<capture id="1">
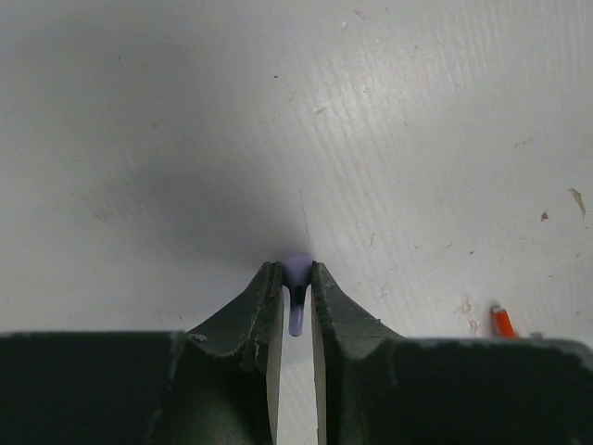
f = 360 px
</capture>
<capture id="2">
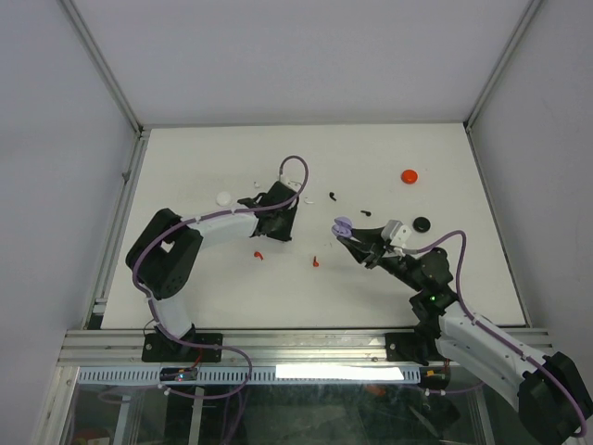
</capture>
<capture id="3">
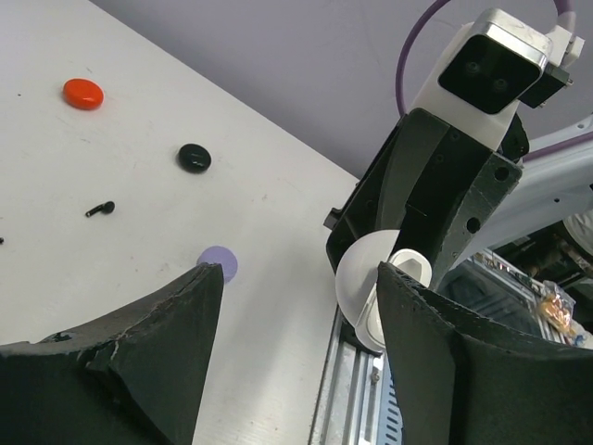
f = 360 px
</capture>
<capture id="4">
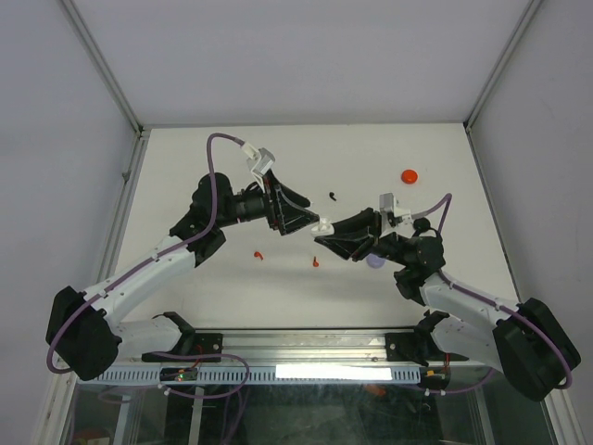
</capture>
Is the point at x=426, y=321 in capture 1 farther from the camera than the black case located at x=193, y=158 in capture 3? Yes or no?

no

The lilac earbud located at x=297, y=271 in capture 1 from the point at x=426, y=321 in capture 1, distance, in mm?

69

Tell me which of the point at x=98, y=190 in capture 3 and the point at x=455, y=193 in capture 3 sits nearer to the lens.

point at x=455, y=193 in capture 3

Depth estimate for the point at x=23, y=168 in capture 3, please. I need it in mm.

412

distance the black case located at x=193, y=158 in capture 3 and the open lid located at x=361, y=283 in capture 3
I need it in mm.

430

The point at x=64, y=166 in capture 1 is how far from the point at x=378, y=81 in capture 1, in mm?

119

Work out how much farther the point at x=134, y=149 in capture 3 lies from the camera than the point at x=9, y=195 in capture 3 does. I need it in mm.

120

